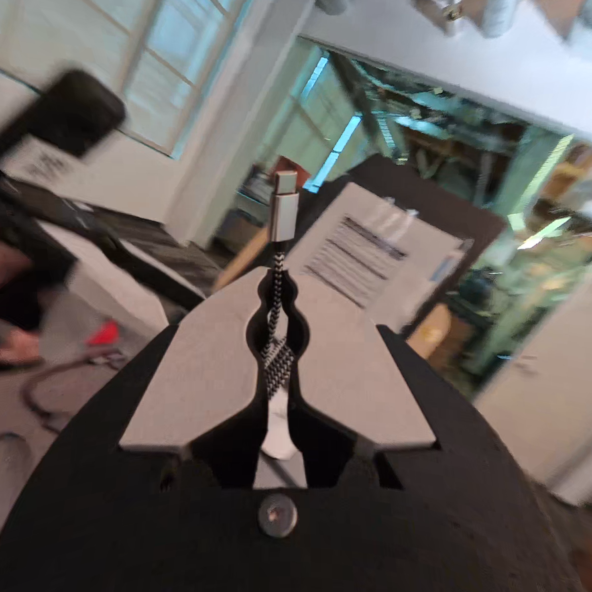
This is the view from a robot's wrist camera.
1. What depth would a depth sensor at the camera report for the surface at column 513, row 100? Reply in plain English.
The estimated depth of the surface at column 513, row 100 from the camera is 2.34 m.
2. What depth would a depth sensor at the camera report for the surface at column 250, row 335? Reply in plain English.
The estimated depth of the surface at column 250, row 335 from the camera is 0.09 m.
3. What depth would a depth sensor at the camera report for the surface at column 234, row 220? Reply in plain English.
The estimated depth of the surface at column 234, row 220 from the camera is 3.94 m.
4. What depth would a depth sensor at the camera report for the surface at column 199, row 64? Reply in plain English.
The estimated depth of the surface at column 199, row 64 from the camera is 2.98 m.
